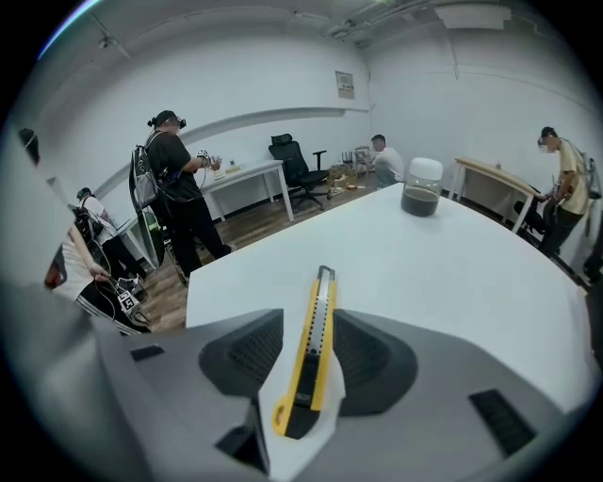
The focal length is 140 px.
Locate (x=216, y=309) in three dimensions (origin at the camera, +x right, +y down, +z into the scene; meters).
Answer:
(-0.113, 0.086, 0.148)

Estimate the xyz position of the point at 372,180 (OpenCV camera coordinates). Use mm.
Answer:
(1337, -1221, 2587)

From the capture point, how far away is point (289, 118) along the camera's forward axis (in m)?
1.82

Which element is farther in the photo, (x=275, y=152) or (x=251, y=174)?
(x=275, y=152)

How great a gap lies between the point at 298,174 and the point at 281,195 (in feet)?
2.02

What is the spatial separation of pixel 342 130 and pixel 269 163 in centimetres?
194.9

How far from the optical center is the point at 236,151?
1.74 m

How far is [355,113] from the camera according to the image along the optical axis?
218.9 centimetres

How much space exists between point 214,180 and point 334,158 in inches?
87.37

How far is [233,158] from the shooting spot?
1.77 meters

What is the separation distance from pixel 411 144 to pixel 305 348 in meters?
3.34

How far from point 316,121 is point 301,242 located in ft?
9.00

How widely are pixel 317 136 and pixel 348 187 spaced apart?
1.09 m

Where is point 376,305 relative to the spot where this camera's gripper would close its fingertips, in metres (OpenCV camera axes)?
(0.078, 0.014, 0.022)

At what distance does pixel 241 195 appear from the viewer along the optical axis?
214.1cm

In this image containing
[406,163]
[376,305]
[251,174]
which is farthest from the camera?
[406,163]

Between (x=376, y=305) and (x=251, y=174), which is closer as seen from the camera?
(x=376, y=305)

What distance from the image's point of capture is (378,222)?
0.776ft

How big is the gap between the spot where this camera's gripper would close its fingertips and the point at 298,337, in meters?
0.04

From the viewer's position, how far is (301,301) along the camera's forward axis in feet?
0.48

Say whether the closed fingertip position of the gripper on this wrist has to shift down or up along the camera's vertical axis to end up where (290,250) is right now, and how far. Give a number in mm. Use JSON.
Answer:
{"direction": "up", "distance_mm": 37}

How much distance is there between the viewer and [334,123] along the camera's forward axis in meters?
2.17

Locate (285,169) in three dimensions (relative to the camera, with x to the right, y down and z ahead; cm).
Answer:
(-30.5, -98.9, 184.3)

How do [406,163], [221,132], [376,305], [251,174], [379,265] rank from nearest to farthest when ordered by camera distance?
[376,305] → [379,265] → [251,174] → [221,132] → [406,163]

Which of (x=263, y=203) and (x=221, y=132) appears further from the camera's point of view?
(x=263, y=203)

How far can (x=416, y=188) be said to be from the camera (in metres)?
0.21

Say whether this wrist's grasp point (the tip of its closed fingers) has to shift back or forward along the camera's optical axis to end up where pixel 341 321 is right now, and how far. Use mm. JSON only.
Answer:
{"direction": "back", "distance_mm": 19}
